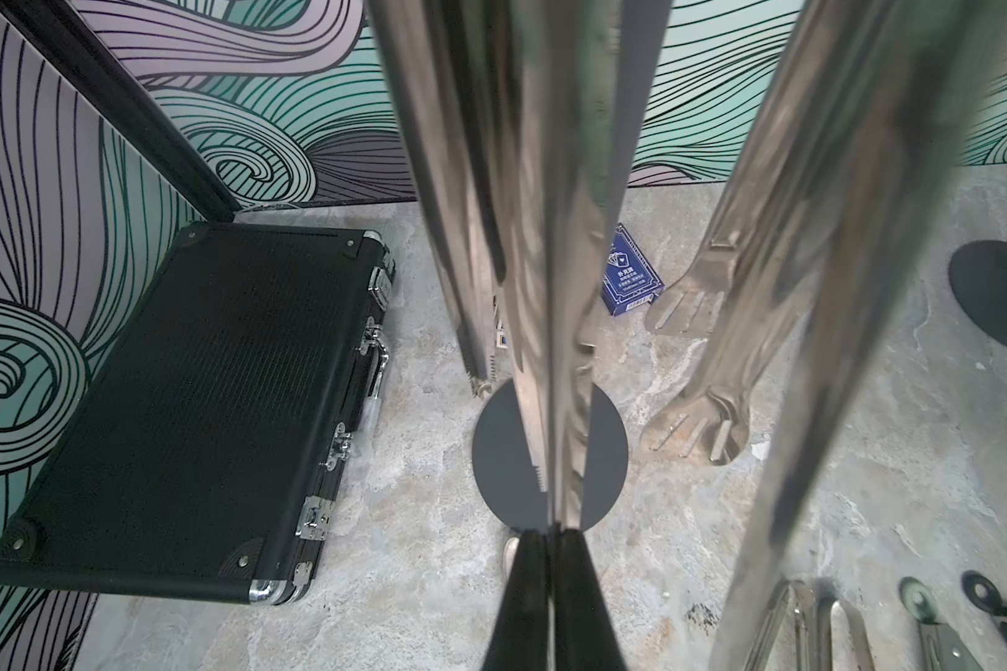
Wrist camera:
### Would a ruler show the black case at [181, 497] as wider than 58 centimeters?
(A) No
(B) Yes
A

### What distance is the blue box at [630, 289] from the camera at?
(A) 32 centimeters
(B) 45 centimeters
B

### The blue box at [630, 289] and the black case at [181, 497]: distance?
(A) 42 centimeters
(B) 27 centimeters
A

